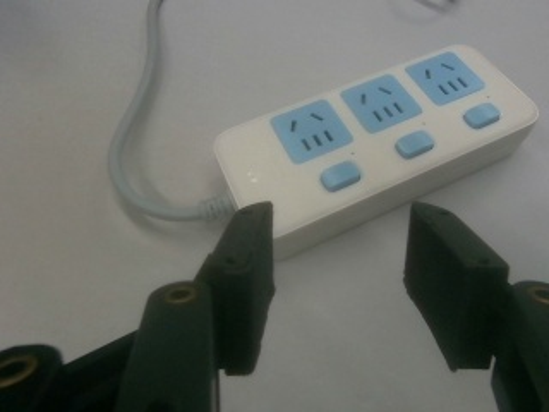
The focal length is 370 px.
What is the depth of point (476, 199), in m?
0.205
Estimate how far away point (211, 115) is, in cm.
24.2
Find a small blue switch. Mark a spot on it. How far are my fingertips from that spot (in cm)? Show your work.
Where the fingertips would meet: at (337, 227), depth ≈ 11.2 cm
Small blue switch: at (342, 175), depth ≈ 17.7 cm
Ahead = object depth - fingertip depth = 17.7 - 11.2 = 6.5 cm
Right of the fingertips ≈ 0.7 cm
Down from the fingertips ≈ -2.1 cm
Total distance = √(ahead² + right² + down²) = √(6.5² + 0.7² + (-2.1)²) = 6.9 cm
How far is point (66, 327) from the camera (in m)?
0.179
